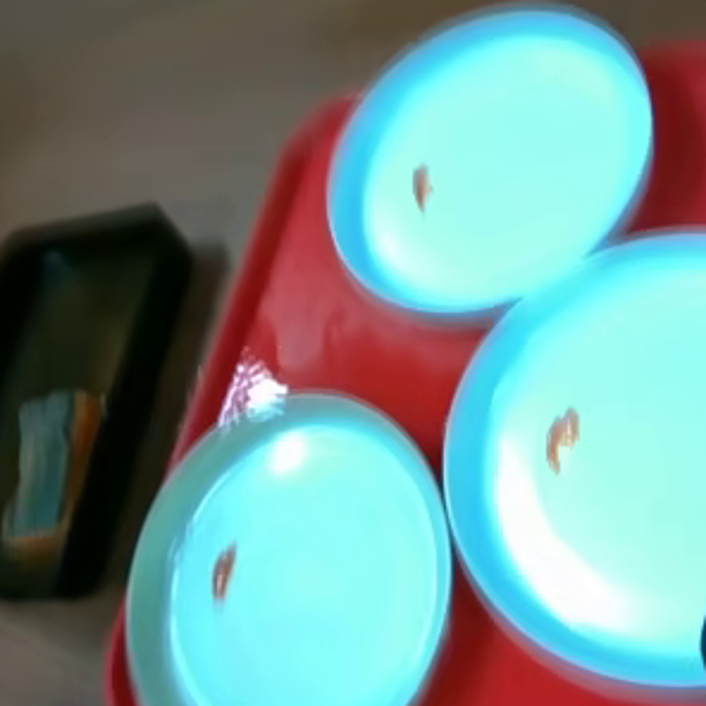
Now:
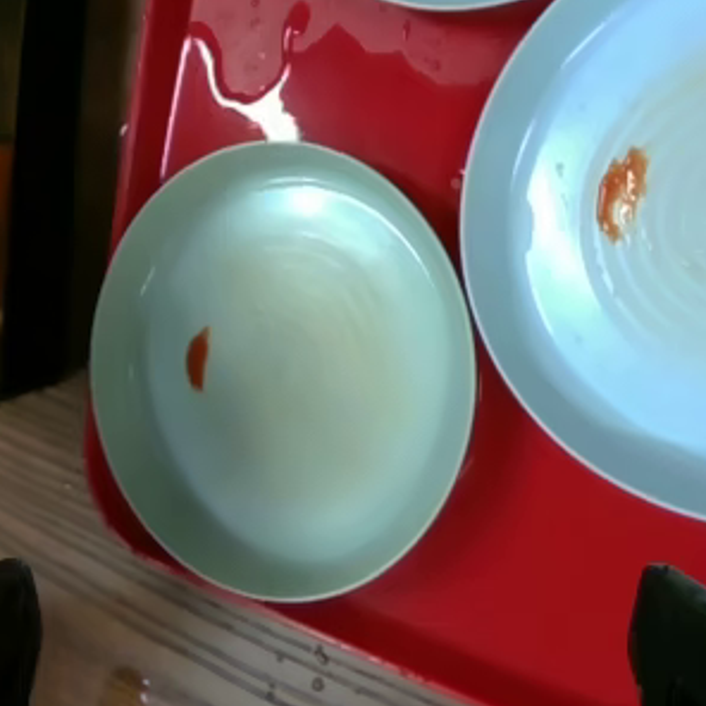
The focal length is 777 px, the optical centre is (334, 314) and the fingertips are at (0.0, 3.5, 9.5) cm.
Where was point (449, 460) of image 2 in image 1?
[425, 652]
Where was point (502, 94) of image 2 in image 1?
[477, 365]
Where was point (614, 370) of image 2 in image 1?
[555, 567]
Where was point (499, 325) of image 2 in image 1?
[470, 530]
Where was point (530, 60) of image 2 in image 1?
[499, 343]
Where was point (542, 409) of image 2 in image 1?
[500, 598]
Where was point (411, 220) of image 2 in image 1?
[410, 458]
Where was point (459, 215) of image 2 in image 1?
[443, 452]
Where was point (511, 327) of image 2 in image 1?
[479, 532]
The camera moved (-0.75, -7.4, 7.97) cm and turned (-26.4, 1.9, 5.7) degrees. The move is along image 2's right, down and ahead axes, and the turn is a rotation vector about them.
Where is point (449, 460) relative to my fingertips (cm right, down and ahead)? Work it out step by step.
Match in image 1: (425, 652)
Lens distortion: small
With the camera's turn undone = (425, 652) rotated by (26.4, -1.9, -5.7) degrees = (406, 266)
Disparity in y = 266 - 460 = -194 px
Pixels from centre = 266 - 314 = -48 px
Depth = (focal length * move down - pixels from centre * move ahead) / disparity = (777 * (-7.4) - (-48) * 7.97) / (-194) = (-5749.8 - (-382.56)) / (-194) = -5367.24 / (-194) = 27.7 cm
Right of the camera = (x - centre x) * depth / focal length = (449 - 334) * 27.7 / 777 = 4.1 cm
Down from the camera = (y - centre y) * depth / focal length = (460 - 314) * 27.7 / 777 = 5.2 cm
Offset = (right, down, depth) - fingertips = (4.1, 5.2, 27.7) - (0.0, 3.5, 9.5) = (4.1, 1.7, 18.2) cm
Would closing now pinch that exact spot? no
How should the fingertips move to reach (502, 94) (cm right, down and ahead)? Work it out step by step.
Match in image 1: (477, 365)
Lens distortion: small
With the camera's turn undone = (477, 365) rotated by (26.4, -1.9, -5.7) degrees = (447, -24)
Disparity in y = -24 - 94 = -118 px
Pixels from centre = -24 - 314 = -338 px
Depth = (focal length * move down - pixels from centre * move ahead) / disparity = (777 * (-7.4) - (-338) * 7.97) / (-118) = (-5749.8 - (-2693.86)) / (-118) = -3055.94 / (-118) = 25.9 cm
Right of the camera = (x - centre x) * depth / focal length = (502 - 334) * 25.9 / 777 = 5.6 cm
Down from the camera = (y - centre y) * depth / focal length = (94 - 314) * 25.9 / 777 = -7.3 cm
Offset = (right, down, depth) - fingertips = (5.6, -7.3, 25.9) - (0.0, 3.5, 9.5) = (5.6, -10.8, 16.4) cm
Would closing now pinch that exact spot? no
